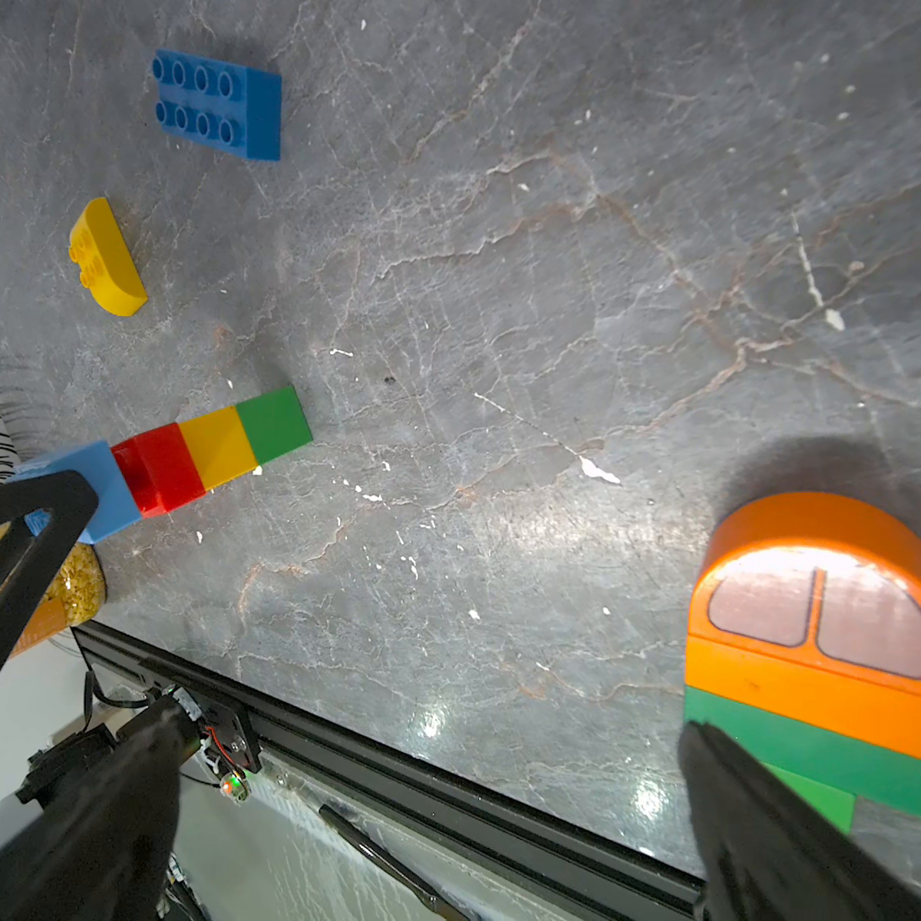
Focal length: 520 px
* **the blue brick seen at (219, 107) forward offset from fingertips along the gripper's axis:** 20.4 cm
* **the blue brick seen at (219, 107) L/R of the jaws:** left
